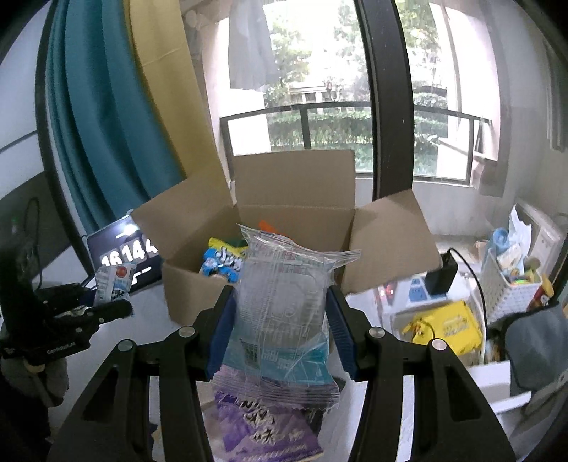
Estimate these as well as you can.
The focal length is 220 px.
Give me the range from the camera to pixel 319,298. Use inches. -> Around 4.3in
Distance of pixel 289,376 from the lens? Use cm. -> Around 9.9cm
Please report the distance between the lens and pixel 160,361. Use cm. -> Around 5.6cm
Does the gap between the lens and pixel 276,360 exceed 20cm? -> No
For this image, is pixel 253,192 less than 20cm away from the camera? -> No
